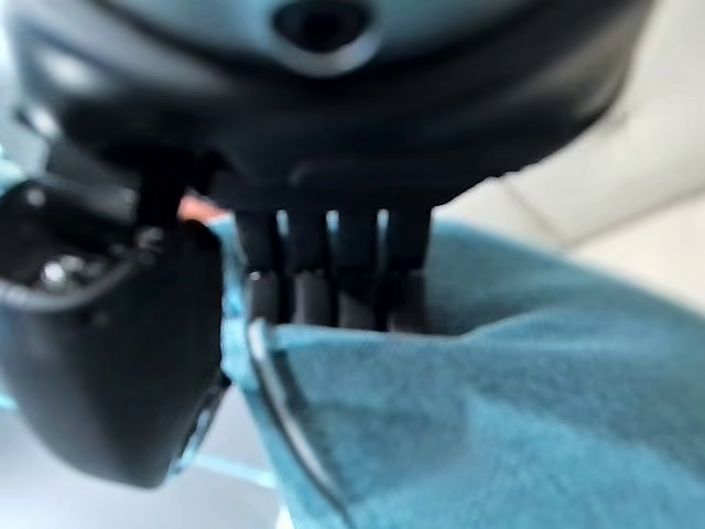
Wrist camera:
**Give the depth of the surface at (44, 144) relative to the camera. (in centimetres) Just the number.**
5.3

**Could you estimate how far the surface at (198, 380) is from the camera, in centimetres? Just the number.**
7.0

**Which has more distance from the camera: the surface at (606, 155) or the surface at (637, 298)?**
surface at (606, 155)

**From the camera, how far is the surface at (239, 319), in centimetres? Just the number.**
8.9

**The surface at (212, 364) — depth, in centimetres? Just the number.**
7.2

